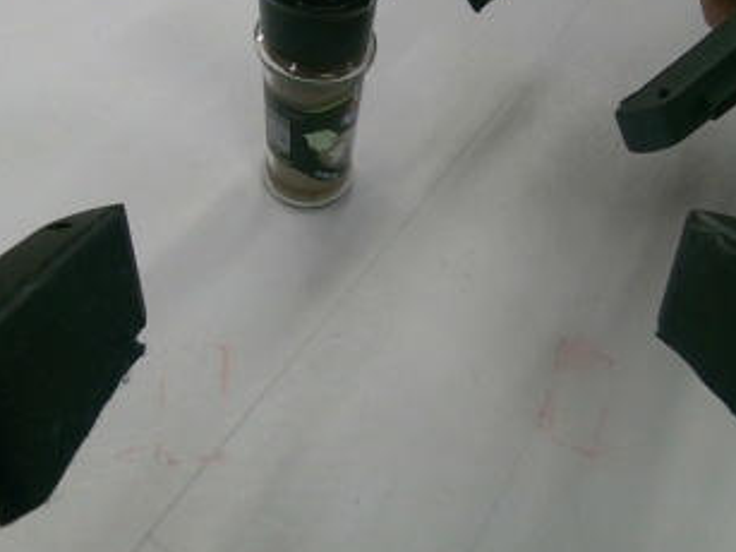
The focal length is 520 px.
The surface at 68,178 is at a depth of 231 mm.
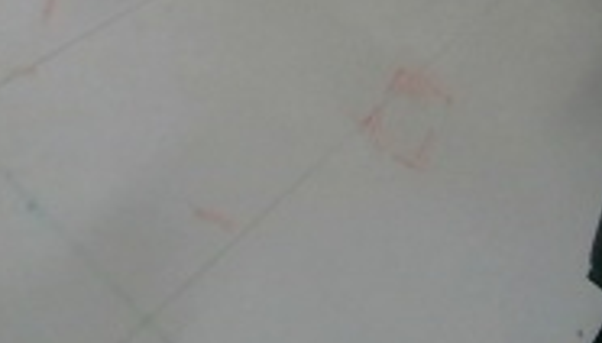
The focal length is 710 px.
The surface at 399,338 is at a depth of 227 mm.
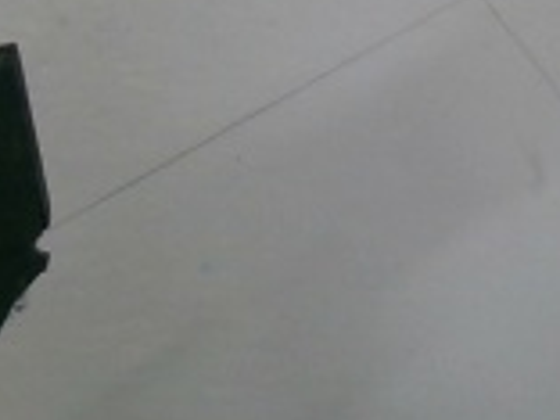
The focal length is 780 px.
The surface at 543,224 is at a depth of 180 mm.
